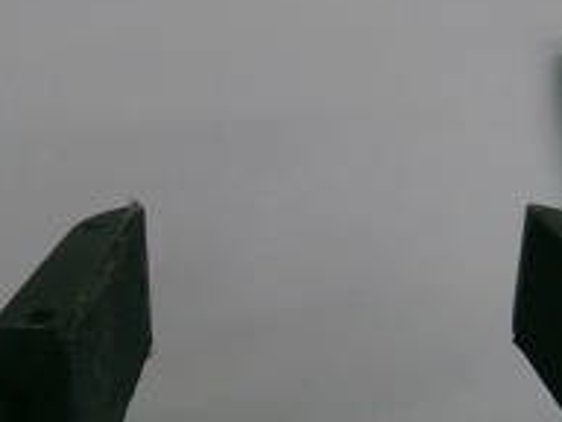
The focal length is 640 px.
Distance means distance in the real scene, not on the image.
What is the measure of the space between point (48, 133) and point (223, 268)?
69 millimetres

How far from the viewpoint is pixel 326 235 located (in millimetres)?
179

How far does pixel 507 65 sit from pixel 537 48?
1.9 centimetres

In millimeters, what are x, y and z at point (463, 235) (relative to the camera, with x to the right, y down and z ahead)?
(53, 7, 186)

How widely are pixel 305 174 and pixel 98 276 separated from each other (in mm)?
117

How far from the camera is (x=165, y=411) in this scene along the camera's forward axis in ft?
0.472

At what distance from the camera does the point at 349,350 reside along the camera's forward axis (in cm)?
16.0

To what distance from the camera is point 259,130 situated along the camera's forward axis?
199mm

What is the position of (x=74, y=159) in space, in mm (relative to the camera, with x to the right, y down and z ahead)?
(-60, -15, 183)

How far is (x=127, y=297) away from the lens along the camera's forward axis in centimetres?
9.0

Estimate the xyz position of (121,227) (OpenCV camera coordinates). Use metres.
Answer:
(-0.023, 0.002, 0.093)

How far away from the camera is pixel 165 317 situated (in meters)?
0.157

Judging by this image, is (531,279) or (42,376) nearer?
(42,376)

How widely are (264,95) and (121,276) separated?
0.434ft

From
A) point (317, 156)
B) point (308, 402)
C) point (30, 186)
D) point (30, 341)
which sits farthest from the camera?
point (317, 156)

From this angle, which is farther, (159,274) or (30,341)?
(159,274)

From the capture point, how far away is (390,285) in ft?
0.566

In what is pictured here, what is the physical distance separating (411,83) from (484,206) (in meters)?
0.054

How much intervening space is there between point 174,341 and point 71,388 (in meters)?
0.086

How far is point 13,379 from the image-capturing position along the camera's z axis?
6.8cm

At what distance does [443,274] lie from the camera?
0.177 m

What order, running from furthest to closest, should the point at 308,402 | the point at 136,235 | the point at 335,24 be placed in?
the point at 335,24
the point at 308,402
the point at 136,235
